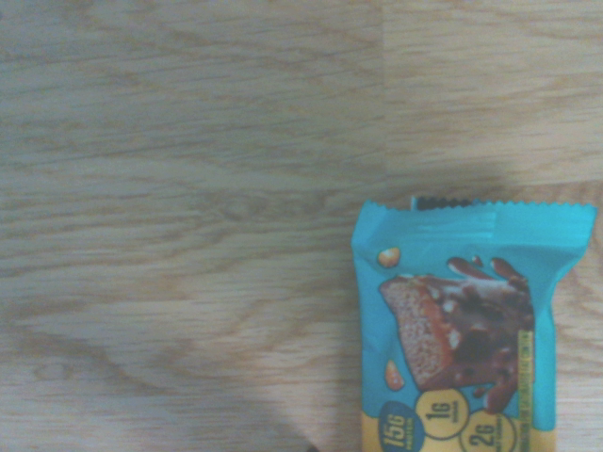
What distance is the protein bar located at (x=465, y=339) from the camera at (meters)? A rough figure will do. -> The protein bar located at (x=465, y=339) sits about 0.13 meters away.
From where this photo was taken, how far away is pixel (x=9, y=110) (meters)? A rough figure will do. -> Estimated at 0.15 meters.
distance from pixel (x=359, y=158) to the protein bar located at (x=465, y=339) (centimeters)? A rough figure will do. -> Roughly 5 centimeters in a straight line.
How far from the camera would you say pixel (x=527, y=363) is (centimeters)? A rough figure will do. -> About 13 centimeters.
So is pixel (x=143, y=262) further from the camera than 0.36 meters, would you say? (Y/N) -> N
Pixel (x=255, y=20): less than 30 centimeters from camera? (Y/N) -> Y
